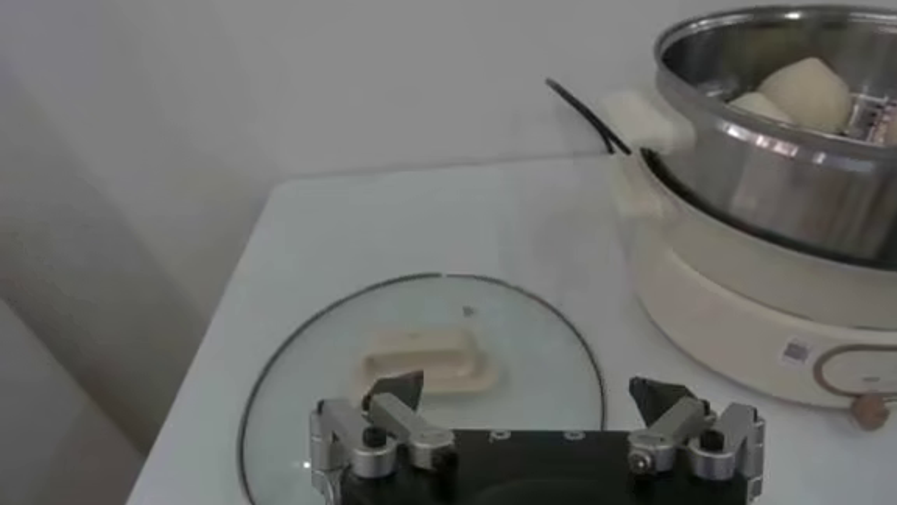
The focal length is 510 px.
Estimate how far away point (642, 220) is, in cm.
39.0
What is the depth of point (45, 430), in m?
0.592
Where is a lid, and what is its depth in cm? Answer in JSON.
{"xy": [541, 395], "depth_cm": 40.8}
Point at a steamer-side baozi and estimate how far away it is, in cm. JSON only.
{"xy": [804, 88], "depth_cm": 40.9}
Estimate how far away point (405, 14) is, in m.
0.564
